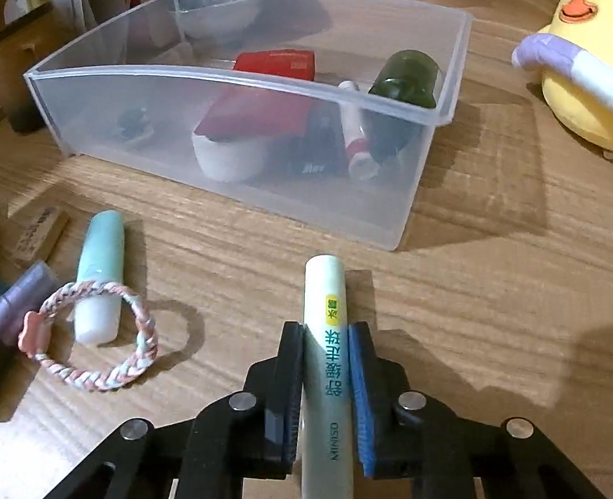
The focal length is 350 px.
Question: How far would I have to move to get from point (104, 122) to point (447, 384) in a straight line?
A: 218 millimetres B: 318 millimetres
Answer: A

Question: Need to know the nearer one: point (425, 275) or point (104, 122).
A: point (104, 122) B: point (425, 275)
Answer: B

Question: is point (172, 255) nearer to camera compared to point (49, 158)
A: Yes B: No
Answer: A

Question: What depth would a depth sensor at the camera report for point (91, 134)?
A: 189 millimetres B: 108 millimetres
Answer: A

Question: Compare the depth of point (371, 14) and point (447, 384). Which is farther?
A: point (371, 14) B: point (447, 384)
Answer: A

